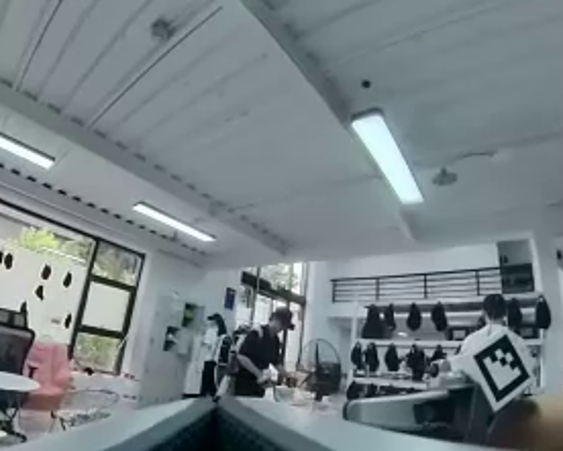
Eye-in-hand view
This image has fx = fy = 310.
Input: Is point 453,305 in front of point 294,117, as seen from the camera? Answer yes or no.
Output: no
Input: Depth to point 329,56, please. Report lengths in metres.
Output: 1.83 metres
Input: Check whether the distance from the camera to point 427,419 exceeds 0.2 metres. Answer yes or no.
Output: yes
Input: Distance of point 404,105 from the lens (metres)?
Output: 2.16 metres
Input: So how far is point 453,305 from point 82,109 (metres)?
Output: 4.05 metres
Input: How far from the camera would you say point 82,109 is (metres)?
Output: 2.22 metres
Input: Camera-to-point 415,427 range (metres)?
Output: 0.27 metres
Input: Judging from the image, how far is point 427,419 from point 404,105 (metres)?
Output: 2.28 metres
